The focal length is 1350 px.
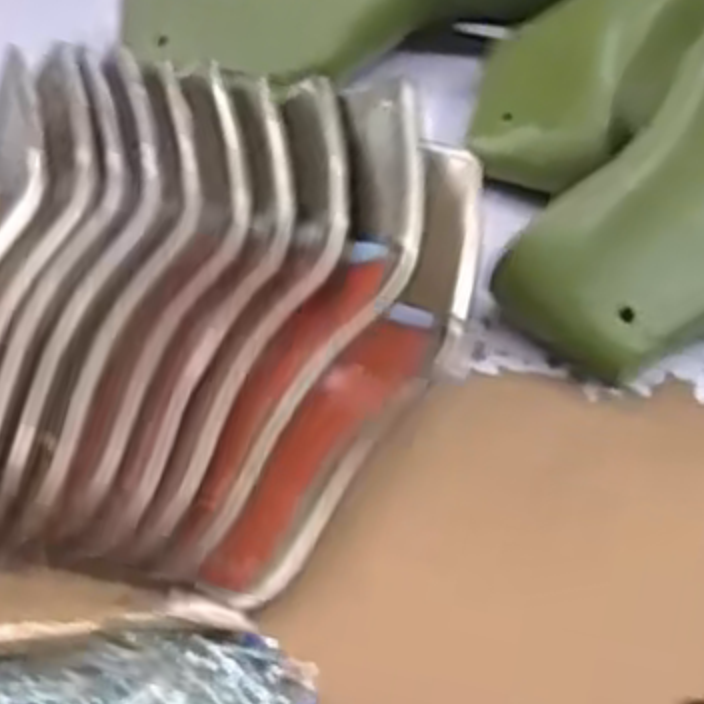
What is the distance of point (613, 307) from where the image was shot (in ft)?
1.83

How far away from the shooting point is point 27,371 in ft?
1.57

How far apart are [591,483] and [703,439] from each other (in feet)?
0.18

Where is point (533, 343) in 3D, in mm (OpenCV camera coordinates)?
(76, -4, 585)

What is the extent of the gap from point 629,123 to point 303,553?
0.848ft

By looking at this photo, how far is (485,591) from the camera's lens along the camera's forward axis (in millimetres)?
489

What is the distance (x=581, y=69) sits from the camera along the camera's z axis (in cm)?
64.8

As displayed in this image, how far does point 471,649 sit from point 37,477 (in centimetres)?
16.1

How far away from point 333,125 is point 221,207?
0.212 ft

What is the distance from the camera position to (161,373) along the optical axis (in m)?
0.49

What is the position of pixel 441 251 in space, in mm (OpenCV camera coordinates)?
(36, -42, 571)

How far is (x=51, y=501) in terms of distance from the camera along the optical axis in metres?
0.46

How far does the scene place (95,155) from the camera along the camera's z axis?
1.751 feet

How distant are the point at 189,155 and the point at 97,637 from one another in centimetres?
21.0

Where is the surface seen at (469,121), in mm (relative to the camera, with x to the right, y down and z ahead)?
(56, -112, 666)

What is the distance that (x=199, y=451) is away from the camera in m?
0.48

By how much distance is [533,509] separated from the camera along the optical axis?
51.8cm

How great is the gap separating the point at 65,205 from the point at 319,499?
5.92 inches
